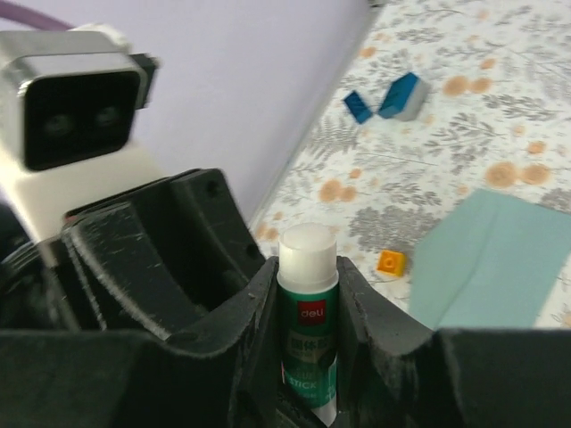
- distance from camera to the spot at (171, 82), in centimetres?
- 67.1 cm
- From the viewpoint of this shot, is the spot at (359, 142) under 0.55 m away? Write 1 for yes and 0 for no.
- 0
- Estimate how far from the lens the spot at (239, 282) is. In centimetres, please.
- 15.8 cm
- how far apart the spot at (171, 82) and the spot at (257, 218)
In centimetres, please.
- 29.5 cm
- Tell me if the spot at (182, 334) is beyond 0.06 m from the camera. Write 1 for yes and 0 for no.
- 1
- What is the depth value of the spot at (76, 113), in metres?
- 0.134 m
